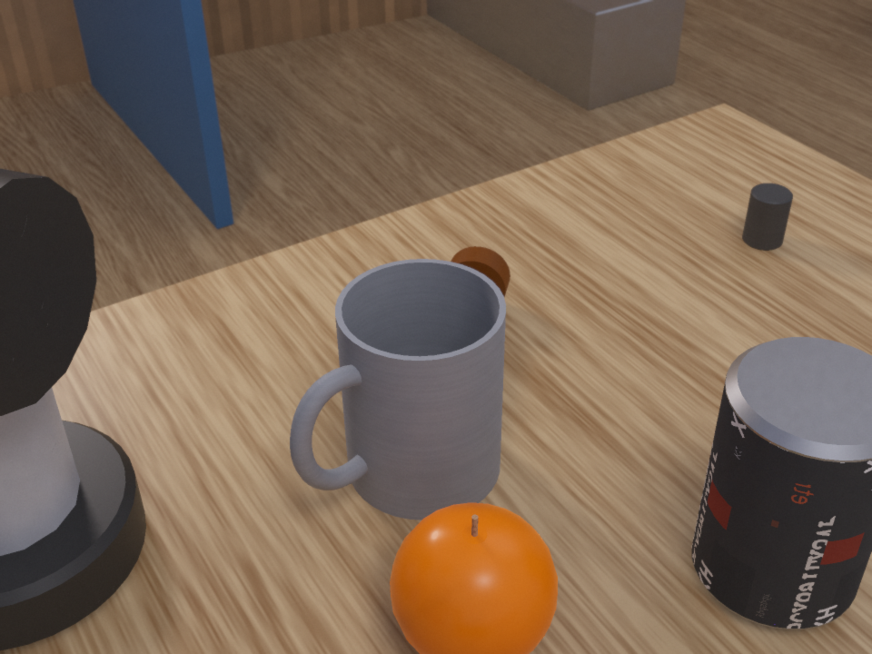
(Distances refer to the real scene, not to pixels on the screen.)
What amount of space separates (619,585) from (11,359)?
27.8 cm

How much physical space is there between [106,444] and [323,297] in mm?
192

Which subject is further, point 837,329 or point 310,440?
point 837,329

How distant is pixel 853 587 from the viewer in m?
0.456

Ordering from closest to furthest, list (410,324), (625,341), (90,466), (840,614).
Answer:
1. (840,614)
2. (90,466)
3. (410,324)
4. (625,341)

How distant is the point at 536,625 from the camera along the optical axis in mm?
422

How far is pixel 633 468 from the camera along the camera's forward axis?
21.43 inches

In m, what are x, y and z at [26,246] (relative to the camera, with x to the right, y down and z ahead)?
(-0.150, -0.029, 0.390)

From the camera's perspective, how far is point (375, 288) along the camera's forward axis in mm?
516

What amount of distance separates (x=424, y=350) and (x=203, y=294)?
187mm

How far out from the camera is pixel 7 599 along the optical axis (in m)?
0.442

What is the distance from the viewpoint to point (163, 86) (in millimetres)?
2088

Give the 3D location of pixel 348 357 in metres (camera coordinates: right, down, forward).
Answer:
(-0.039, 0.014, 0.478)

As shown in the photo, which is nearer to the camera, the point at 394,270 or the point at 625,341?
the point at 394,270

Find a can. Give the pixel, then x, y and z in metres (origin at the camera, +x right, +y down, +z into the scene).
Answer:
[789,484], at (0.137, 0.061, 0.412)

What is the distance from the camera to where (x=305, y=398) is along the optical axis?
1.530 ft

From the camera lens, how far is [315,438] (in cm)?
56.4

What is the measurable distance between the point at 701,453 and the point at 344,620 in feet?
0.675
